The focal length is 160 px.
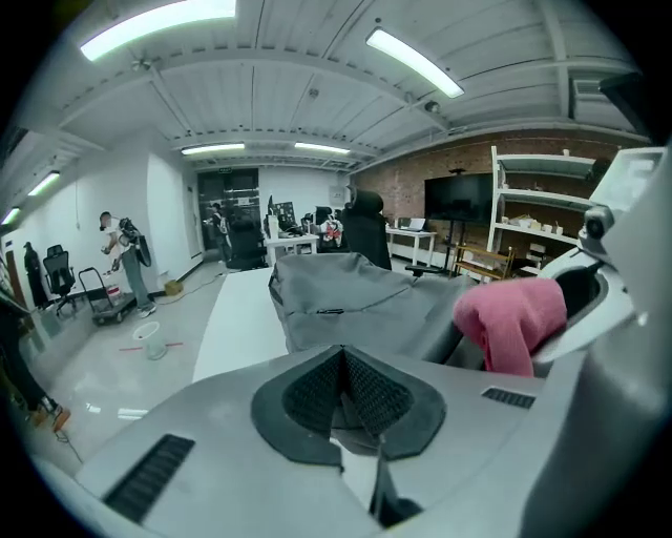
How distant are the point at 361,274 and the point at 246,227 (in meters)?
2.648

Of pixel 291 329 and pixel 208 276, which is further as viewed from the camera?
pixel 208 276

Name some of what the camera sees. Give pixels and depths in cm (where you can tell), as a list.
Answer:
- cloth [515,321]
- backpack [357,306]: 26.9 cm

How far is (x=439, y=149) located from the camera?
7.839 feet

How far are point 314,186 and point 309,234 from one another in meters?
3.523

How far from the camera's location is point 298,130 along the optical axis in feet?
8.726

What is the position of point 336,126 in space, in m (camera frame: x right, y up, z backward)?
(-0.078, 2.883, -2.582)

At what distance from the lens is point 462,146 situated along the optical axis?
6.490 feet

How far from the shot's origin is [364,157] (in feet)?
13.474

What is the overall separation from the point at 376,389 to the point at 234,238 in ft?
9.463

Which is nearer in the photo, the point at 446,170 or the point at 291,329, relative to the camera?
the point at 291,329

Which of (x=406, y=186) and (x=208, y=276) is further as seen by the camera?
(x=406, y=186)

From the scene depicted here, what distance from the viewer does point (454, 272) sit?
7.542 feet

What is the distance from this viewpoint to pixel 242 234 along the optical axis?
7.742 feet

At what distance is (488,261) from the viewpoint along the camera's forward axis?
2002 mm

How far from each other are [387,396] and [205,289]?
312.0 centimetres

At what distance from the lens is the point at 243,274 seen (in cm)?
60.7

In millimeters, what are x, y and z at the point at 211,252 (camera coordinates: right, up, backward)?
(-3816, 480, -3951)
